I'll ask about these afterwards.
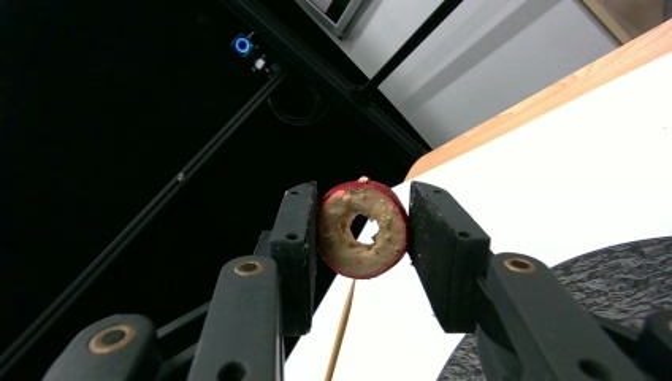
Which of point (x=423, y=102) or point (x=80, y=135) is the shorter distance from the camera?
point (x=80, y=135)
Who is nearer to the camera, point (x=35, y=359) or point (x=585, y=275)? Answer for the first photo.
point (x=585, y=275)
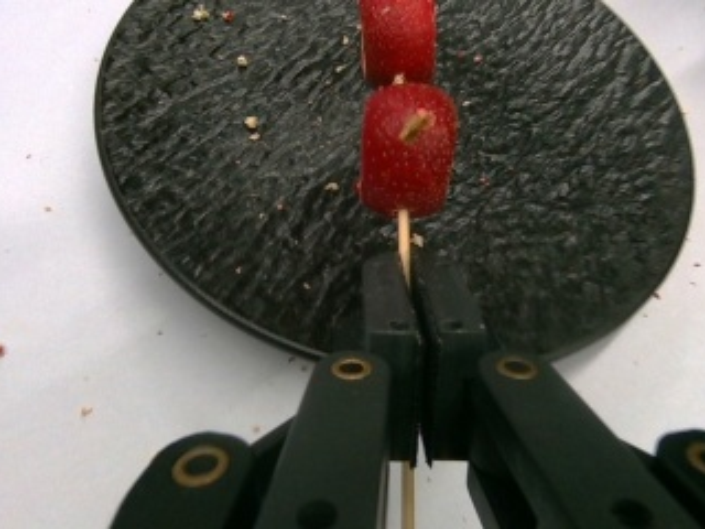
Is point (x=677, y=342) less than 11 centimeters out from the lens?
no
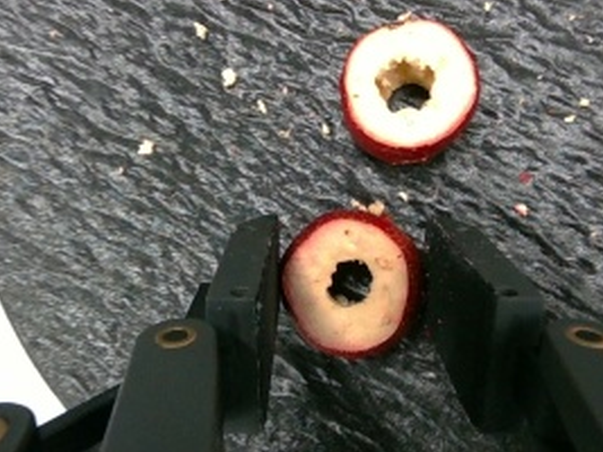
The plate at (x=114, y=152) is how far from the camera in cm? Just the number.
13.2
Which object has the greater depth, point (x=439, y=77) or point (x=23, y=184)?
point (x=23, y=184)
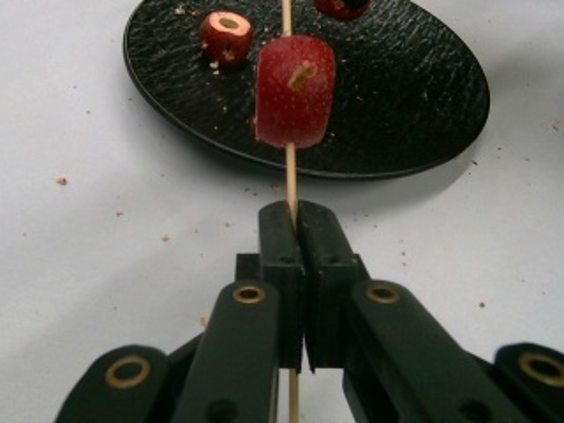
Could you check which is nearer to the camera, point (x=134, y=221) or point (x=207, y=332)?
point (x=207, y=332)
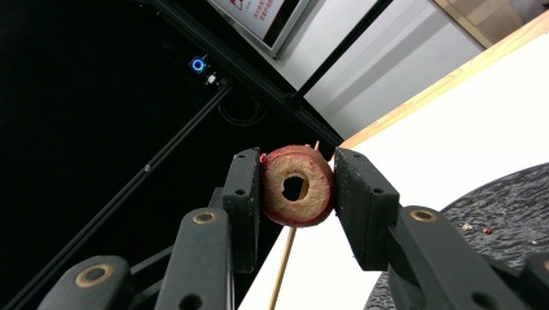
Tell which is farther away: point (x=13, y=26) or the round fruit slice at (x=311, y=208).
point (x=13, y=26)
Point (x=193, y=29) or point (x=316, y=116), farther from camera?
point (x=316, y=116)
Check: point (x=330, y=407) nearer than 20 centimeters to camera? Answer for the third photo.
yes
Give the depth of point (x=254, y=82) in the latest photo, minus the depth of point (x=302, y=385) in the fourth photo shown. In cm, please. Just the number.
128.6
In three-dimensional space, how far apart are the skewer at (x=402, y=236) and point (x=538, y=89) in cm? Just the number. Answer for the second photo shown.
12.1
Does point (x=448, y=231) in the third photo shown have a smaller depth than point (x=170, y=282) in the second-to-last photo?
yes
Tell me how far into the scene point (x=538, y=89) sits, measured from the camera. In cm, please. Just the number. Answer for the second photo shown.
19.1
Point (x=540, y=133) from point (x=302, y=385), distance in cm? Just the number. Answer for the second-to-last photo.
21.8
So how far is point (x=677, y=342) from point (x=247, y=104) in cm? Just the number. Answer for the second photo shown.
17.0
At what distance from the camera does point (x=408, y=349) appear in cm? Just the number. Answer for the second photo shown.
7.8
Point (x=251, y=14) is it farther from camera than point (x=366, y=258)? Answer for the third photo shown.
yes
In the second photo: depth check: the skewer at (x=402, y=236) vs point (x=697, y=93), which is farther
point (x=697, y=93)
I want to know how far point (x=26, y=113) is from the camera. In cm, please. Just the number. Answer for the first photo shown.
103.7
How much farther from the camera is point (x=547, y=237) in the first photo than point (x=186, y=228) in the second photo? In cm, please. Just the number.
9.7
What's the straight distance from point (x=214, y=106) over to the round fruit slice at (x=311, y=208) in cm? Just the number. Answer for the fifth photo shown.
139.4
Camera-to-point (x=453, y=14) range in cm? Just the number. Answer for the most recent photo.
114.5
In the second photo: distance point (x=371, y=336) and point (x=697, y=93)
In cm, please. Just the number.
22.9
